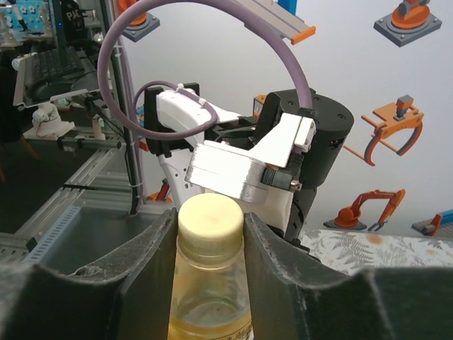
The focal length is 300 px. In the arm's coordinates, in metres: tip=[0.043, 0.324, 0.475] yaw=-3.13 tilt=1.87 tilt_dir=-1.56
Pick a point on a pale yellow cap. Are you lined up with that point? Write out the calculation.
Pale yellow cap: at (211, 219)
Where the gripper would land, going straight down: (210, 217)
Error right in the picture ≈ 0.000 m
Error up in the picture ≈ -0.015 m
Picture right, in the arm's axes = (cos(yaw), sin(yaw)) = (cos(-3.13), sin(-3.13)) = (-1.000, -0.012)
Picture up, in the arm's axes = (-sin(yaw), cos(yaw)) = (0.012, -1.000)
Move = error right × picture right + error up × picture up = 0.000 × (-1.000, -0.012) + (-0.015) × (0.012, -1.000) = (0.000, 0.015) m
Target = tip + move = (0.043, 0.324) + (0.000, 0.015) = (0.043, 0.339) m
Distance to move = √(0.000² + 0.015²) = 0.015 m
Lined up (within 0.02 m)? 0.015 < 0.02, so yes
